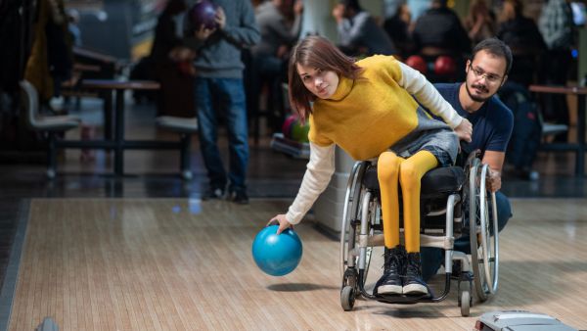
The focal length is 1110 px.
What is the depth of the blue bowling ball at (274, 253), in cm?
469.5
